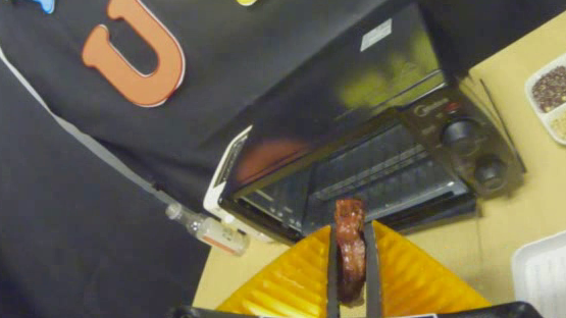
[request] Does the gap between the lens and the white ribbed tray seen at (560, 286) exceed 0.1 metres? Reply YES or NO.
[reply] YES
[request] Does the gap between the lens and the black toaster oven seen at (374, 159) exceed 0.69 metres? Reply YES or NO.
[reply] NO
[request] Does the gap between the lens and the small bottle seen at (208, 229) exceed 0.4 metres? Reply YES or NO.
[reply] YES
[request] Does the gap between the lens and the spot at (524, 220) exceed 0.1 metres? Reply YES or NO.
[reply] YES
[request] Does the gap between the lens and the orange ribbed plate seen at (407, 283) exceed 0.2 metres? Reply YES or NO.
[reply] NO
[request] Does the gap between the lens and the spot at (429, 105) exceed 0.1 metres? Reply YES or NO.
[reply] YES
